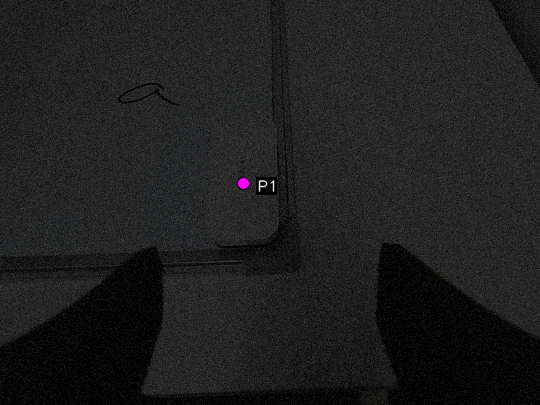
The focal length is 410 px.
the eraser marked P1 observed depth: 14 in
